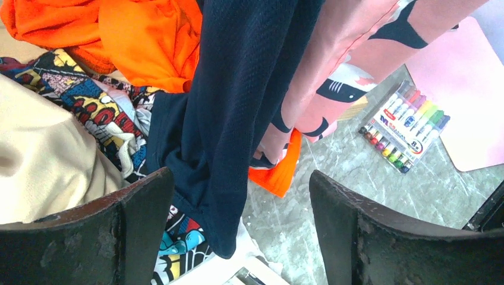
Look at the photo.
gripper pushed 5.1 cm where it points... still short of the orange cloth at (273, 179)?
yep
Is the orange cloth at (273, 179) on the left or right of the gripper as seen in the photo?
right
